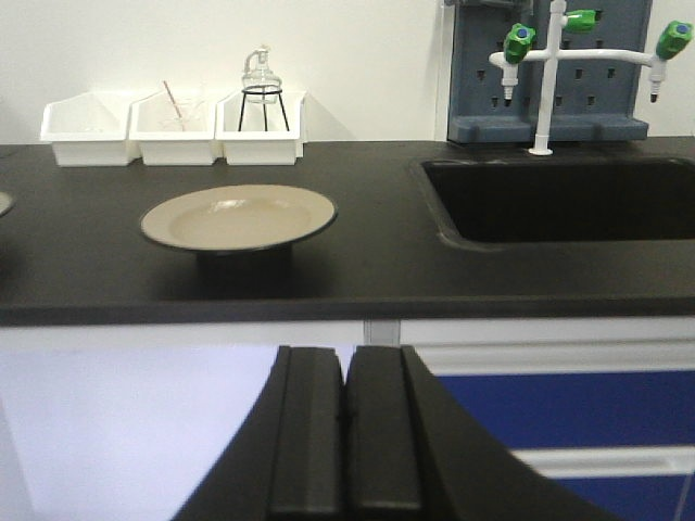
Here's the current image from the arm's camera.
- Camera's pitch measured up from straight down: 65°
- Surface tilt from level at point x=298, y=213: 11°
